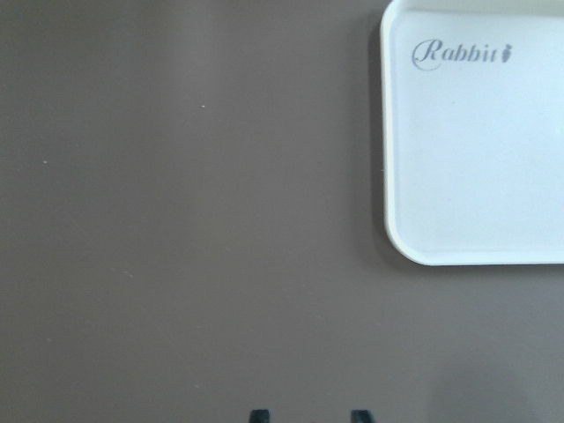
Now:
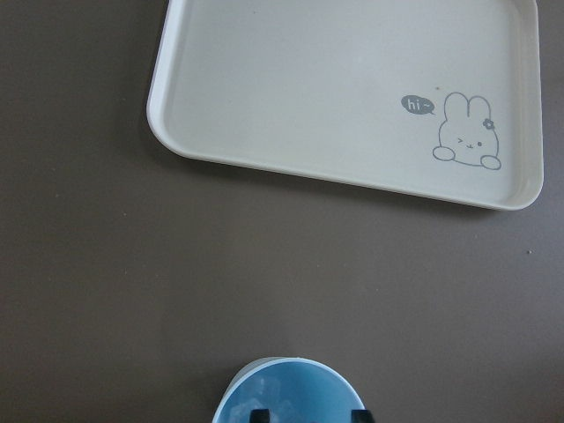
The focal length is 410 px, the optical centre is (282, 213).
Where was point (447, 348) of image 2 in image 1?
out of view
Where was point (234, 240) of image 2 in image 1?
[477, 332]
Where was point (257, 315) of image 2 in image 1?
[509, 398]
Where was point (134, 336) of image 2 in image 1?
out of view
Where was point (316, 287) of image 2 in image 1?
[555, 364]
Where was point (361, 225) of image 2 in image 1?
out of view
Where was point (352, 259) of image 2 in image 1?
out of view
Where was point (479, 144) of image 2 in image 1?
out of view
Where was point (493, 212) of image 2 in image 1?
out of view
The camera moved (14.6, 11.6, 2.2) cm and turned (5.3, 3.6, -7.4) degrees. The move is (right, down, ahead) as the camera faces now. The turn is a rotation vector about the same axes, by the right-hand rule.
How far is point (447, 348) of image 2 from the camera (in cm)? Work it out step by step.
Same point in image 1: out of view, so can't triangulate
Estimated depth ≈ 29.4 cm
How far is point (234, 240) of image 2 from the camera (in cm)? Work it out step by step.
Same point in image 1: (477, 332)
Lens distortion: small
Corrected for the turn = (477, 332) rotated by (-5.3, -3.6, 7.4) degrees = (433, 394)
Parallax in x = 433 - 234 = 199 px
Pixels from centre = 433 - 282 = 151 px
Depth = (focal length · move right - pixels from centre · move ahead) / parallax = (410 · 14.6 - 151 · 2.2) / 199 = (5986 - 332.2) / 199 = 5653.8 / 199 = 28.4 cm
